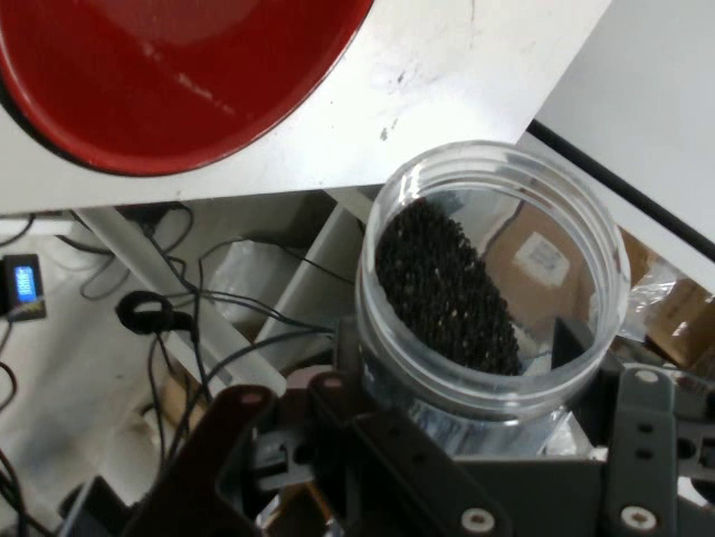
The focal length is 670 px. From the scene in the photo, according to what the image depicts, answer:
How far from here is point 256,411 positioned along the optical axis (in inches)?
5.24

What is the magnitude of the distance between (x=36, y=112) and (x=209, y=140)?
0.247ft

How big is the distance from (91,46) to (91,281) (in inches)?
41.57

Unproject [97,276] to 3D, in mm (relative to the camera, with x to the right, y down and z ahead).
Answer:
(-463, 17, 1210)

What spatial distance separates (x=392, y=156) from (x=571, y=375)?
1.224 ft

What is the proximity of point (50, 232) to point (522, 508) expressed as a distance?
102.8cm

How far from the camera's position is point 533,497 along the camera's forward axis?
0.108 meters

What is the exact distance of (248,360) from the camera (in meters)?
0.749

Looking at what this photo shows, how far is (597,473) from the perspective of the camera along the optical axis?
0.373 feet

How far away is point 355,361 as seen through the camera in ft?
0.540

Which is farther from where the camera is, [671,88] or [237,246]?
[237,246]

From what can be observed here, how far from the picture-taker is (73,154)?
0.200 m

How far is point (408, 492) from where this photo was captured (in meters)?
0.099

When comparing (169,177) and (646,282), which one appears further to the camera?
(646,282)

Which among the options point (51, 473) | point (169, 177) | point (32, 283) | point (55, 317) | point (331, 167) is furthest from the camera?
point (51, 473)

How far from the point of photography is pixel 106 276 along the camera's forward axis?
1.227m

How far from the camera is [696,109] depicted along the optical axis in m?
0.826

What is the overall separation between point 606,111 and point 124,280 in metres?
0.882

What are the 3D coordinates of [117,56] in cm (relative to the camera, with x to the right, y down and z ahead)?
(-8.4, -7.4, 23.9)

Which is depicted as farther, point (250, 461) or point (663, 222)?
point (663, 222)

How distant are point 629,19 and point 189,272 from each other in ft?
3.050

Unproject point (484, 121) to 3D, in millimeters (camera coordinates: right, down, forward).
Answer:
(111, -129, 599)

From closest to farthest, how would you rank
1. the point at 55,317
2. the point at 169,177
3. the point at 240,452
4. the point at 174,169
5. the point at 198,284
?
the point at 240,452, the point at 174,169, the point at 169,177, the point at 55,317, the point at 198,284
